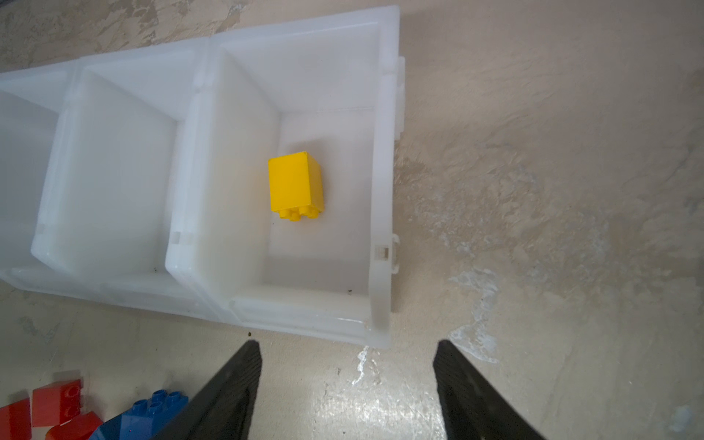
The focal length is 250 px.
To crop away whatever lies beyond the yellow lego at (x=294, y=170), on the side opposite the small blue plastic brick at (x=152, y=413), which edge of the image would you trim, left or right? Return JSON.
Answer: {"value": "right"}
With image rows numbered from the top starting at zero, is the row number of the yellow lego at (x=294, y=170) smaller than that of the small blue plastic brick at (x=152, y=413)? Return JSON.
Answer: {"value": "yes"}
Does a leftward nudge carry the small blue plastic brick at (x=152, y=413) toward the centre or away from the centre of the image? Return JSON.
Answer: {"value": "away from the centre"}
